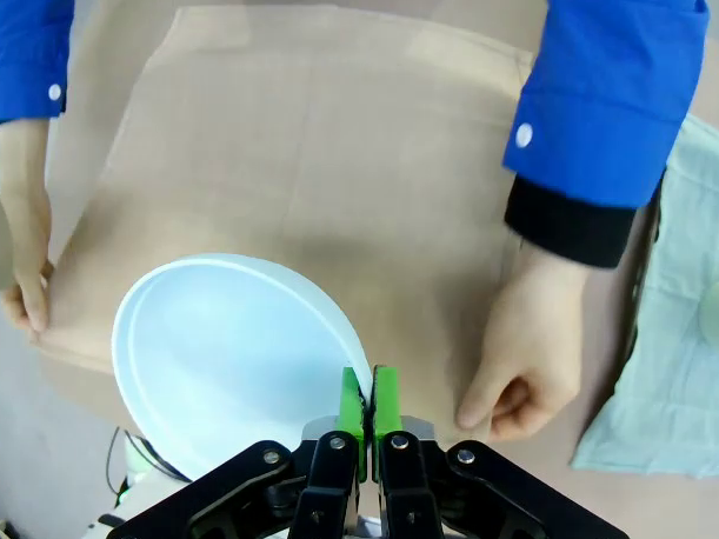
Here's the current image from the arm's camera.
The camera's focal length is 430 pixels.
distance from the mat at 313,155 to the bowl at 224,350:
25.9 centimetres
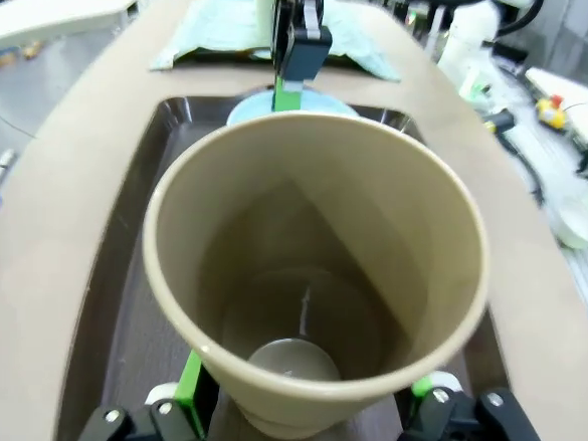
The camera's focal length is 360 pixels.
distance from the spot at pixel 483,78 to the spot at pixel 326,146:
86.7 centimetres
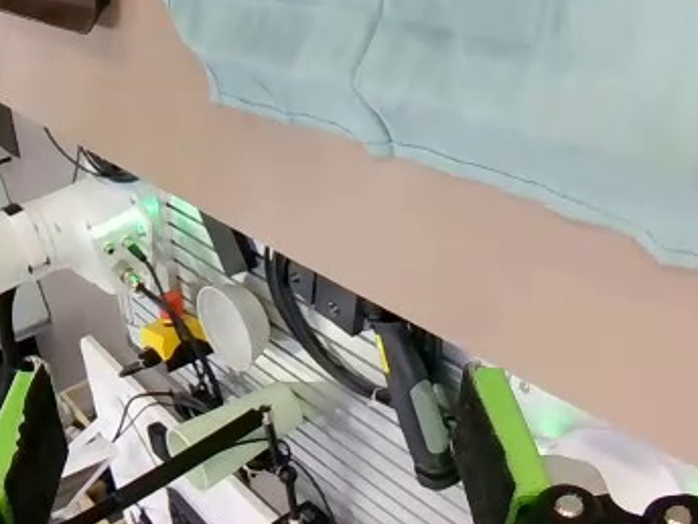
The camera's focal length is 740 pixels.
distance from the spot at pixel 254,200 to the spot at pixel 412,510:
45.4 centimetres
